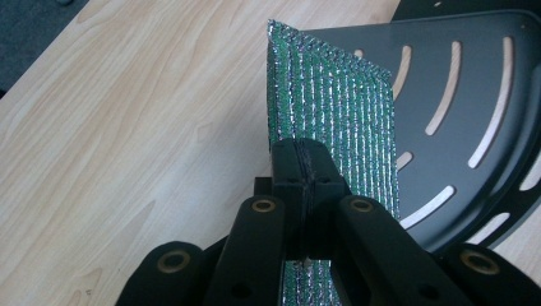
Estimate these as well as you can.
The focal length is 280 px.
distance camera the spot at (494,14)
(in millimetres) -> 231mm
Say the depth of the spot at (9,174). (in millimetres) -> 260mm
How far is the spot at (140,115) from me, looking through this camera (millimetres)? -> 256mm
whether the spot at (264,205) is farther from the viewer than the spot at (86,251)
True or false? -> false
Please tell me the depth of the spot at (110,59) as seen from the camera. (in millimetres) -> 270mm
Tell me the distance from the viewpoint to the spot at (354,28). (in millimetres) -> 245mm
